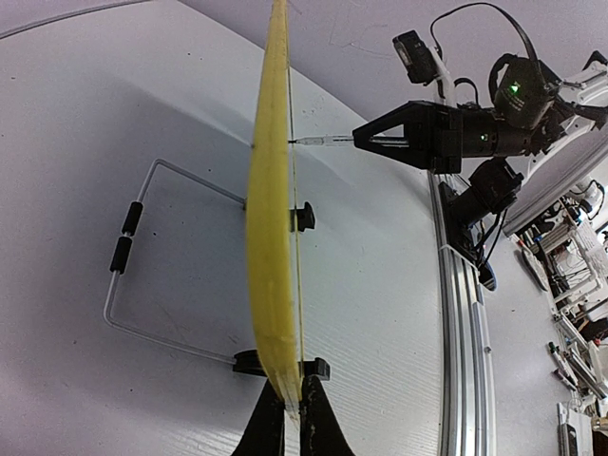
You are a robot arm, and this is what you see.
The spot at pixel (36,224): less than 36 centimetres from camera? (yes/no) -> yes
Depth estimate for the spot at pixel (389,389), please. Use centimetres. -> 27.4
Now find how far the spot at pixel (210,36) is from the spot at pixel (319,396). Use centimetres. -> 61.3
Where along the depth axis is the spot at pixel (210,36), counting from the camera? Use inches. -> 20.5
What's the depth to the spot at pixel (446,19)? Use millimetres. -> 504
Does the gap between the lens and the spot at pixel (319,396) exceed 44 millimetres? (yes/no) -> yes
